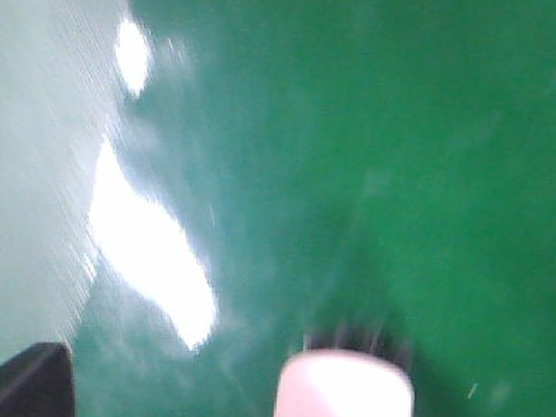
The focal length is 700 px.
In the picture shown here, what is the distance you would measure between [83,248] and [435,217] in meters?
0.130

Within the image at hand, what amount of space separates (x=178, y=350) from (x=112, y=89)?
0.331 feet

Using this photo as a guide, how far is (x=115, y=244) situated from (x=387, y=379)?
12.1cm

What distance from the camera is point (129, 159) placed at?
0.266 m

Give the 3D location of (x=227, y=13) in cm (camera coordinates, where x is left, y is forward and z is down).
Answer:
(1.9, 26.6, -7.4)

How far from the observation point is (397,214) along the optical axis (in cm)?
25.1

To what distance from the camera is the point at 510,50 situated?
25.1cm

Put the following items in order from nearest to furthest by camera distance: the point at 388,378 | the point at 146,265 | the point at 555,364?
the point at 388,378 → the point at 555,364 → the point at 146,265

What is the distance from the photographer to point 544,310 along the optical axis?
240mm

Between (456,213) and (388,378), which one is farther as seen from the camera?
(456,213)

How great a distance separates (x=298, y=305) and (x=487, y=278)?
68mm

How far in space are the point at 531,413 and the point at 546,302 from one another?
3.9 cm

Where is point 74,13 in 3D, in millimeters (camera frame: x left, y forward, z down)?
(77, 274, -74)

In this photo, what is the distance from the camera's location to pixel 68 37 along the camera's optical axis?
27.3 cm

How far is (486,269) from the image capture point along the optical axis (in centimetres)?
24.4

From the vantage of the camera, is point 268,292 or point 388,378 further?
point 268,292

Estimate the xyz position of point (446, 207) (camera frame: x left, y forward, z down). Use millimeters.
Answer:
(-61, 249, 0)

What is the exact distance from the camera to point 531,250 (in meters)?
0.243

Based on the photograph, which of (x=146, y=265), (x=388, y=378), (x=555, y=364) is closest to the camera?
(x=388, y=378)

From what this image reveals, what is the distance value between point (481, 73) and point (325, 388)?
13.0cm

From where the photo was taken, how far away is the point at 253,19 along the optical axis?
0.868 feet

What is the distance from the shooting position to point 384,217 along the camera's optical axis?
251mm

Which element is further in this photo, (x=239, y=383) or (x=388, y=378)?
(x=239, y=383)
